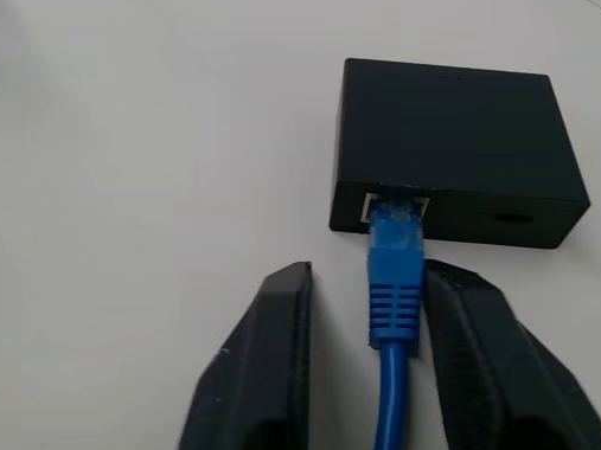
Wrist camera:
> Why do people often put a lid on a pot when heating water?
A lid keeps the heat in, so the water boils sooner.
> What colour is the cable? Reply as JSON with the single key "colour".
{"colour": "blue"}
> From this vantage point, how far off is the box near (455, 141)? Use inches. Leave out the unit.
4.0
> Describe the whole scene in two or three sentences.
A black box sits on a plain white surface with a blue cable plugged into its front. Two dark gripper fingers reach in from the bottom of the photo, one on each side of the cable.
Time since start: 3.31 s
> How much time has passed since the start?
3.31 seconds
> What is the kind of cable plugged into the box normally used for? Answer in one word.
Networking
